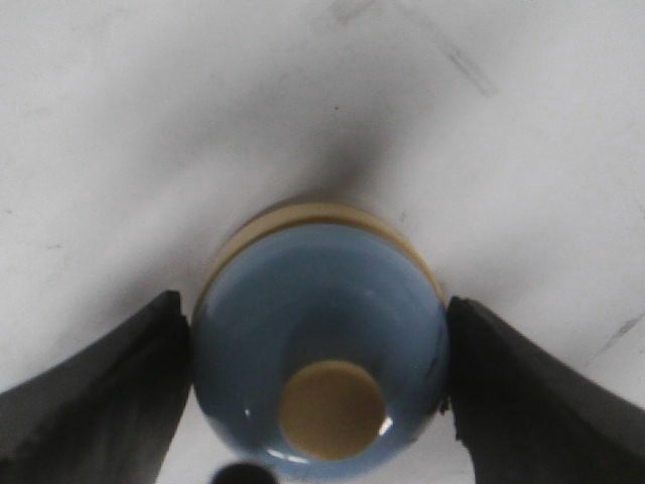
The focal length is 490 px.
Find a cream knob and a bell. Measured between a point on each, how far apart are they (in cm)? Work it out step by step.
Cream knob: at (331, 407), depth ≈ 9.3 cm
Bell: at (302, 292), depth ≈ 9.8 cm
Difference across the image ≈ 2.2 cm
Depth difference = 9.8 - 9.3 = 0.5 cm
Straight-line distance = √(difference across the image² + depth difference²) = √(2.2² + 0.5²) = 2.3 cm
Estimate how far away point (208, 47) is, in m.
0.131
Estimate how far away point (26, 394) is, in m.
0.073
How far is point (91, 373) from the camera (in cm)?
7.9
